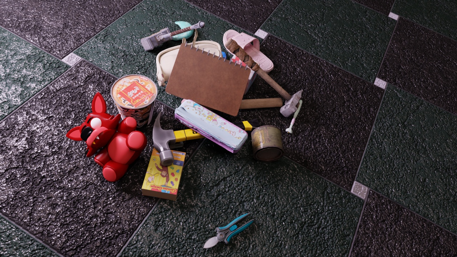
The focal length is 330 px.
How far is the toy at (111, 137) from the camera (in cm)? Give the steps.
Edge pixels: (70, 129), (126, 171)
True size ≈ 18.4 cm
Size in pixels = √((126 - 70)² + (171 - 129)²) = 70 px
Distance from the camera = focal length × true size / size in pixels = 330 × 18.4 / 70 = 86.7 cm
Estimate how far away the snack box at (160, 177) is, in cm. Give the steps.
Edge pixels: (172, 150), (162, 198)
True size ≈ 13.2 cm
Size in pixels = √((172 - 162)² + (198 - 150)²) = 49 px
Distance from the camera = focal length × true size / size in pixels = 330 × 13.2 / 49 = 88.9 cm
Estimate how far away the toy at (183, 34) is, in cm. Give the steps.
Edge pixels: (172, 36), (191, 36)
True size ≈ 6.9 cm
Size in pixels = 191 - 172 = 19 px
Distance from the camera = focal length × true size / size in pixels = 330 × 6.9 / 19 = 119.8 cm
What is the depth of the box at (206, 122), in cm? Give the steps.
Edge pixels: (178, 106), (243, 144)
True size ≈ 21.0 cm
Size in pixels = √((243 - 178)² + (144 - 106)²) = 75 px
Distance from the camera = focal length × true size / size in pixels = 330 × 21.0 / 75 = 92.4 cm
